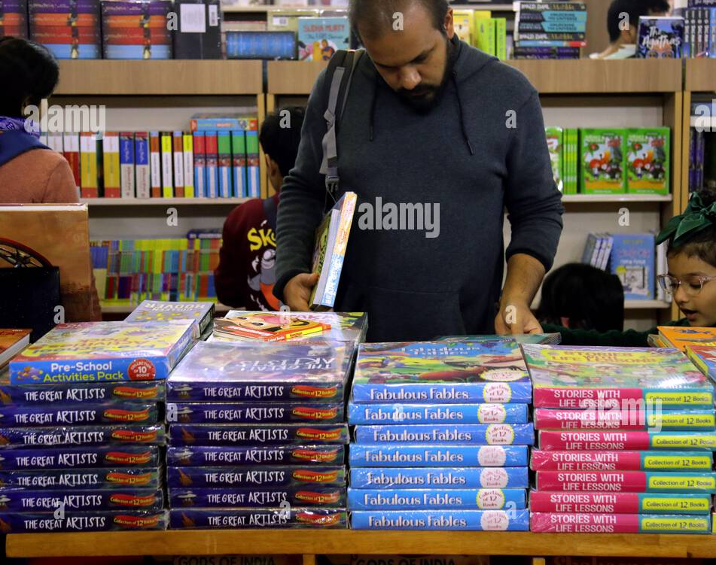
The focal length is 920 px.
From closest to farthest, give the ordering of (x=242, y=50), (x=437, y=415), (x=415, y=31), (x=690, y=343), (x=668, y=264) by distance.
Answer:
(x=437, y=415) → (x=690, y=343) → (x=415, y=31) → (x=668, y=264) → (x=242, y=50)

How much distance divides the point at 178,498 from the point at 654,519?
66cm

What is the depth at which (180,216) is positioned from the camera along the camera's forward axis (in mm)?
4299

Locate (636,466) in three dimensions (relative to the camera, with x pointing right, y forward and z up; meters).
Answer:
(0.38, 1.25, -0.25)

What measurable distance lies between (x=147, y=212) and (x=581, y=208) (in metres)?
2.01

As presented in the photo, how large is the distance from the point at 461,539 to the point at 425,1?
3.56ft

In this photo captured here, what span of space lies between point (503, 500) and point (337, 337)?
15.4 inches

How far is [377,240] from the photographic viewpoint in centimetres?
211

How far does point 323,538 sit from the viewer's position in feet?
4.19

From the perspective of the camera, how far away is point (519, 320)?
1.81 metres

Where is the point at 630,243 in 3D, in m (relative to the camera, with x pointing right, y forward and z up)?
(1.22, 4.06, 0.17)

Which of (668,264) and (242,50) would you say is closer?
(668,264)

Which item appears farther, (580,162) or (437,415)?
(580,162)

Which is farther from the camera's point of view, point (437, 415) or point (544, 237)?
point (544, 237)

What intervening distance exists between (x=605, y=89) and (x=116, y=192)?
7.11 ft

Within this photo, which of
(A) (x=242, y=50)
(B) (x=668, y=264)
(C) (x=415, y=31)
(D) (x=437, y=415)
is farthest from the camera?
(A) (x=242, y=50)

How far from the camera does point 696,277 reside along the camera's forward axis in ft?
7.16

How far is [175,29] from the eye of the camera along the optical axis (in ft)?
12.4

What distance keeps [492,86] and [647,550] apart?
1177 mm

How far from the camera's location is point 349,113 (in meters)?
2.12

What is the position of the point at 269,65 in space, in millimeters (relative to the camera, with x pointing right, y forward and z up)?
(-364, 3757, 891)

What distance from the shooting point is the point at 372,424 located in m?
1.27

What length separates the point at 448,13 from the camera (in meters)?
1.95
